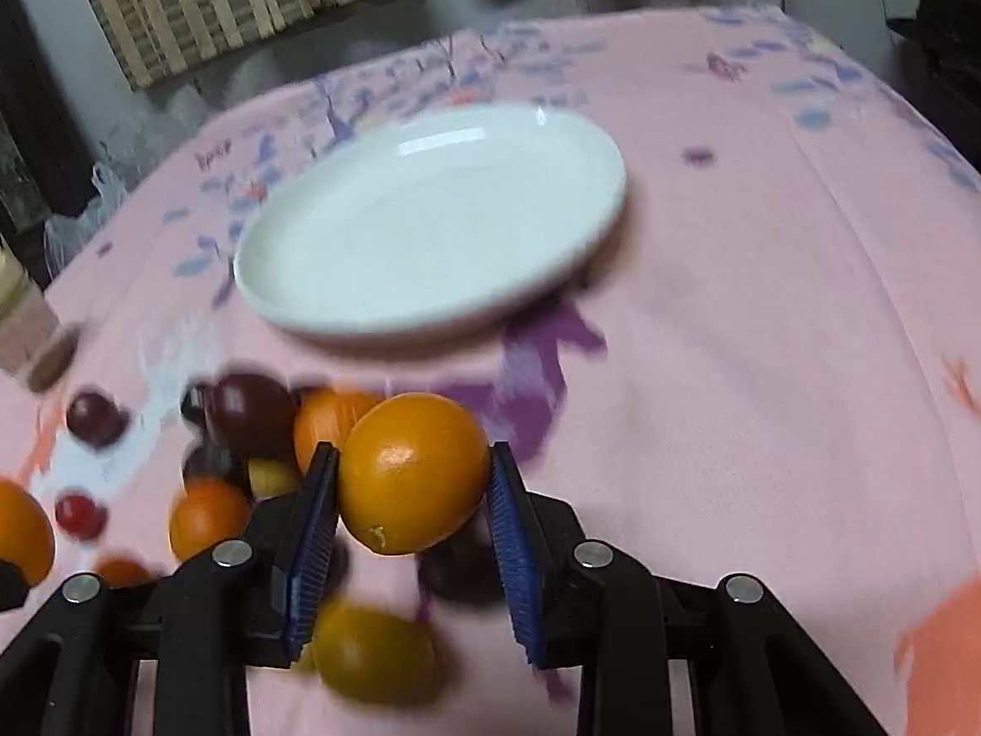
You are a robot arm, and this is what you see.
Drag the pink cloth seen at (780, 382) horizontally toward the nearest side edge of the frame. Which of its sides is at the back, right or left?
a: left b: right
a
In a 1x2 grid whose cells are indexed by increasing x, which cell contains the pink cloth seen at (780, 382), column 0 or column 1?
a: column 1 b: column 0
a
